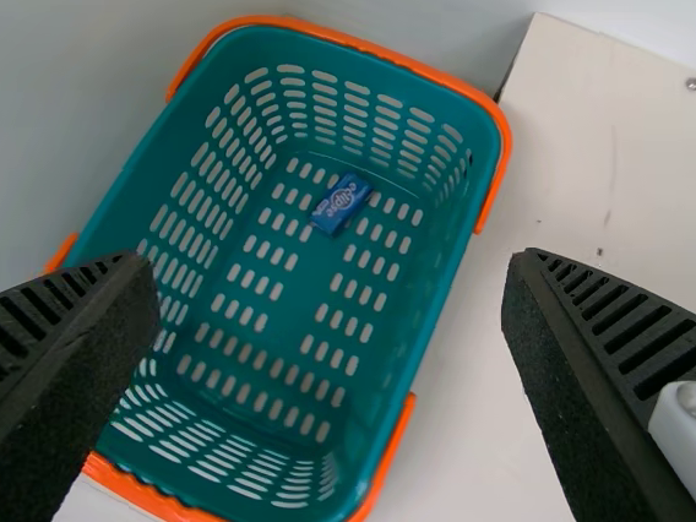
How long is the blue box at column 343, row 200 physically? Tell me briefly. 76 millimetres end to end.
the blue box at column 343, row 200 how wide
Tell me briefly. 40 millimetres, roughly.
